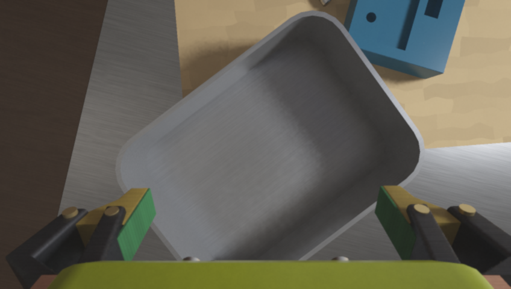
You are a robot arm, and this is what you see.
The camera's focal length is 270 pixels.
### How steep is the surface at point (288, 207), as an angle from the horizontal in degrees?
0 deg

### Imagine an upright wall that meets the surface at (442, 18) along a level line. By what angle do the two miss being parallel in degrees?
89 deg

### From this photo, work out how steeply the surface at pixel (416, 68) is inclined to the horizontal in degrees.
89 deg

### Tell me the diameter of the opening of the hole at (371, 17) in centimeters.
1.2 centimeters

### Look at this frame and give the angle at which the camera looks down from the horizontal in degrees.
88 deg

